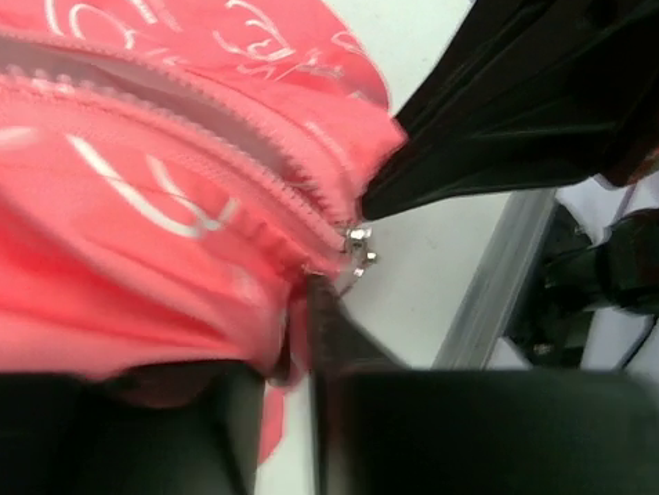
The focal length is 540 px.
gripper advance to level with the zipper teeth seen at (307, 216) = 1.2 cm
the zipper teeth seen at (307, 216) offset left or right = right: 0.5 cm
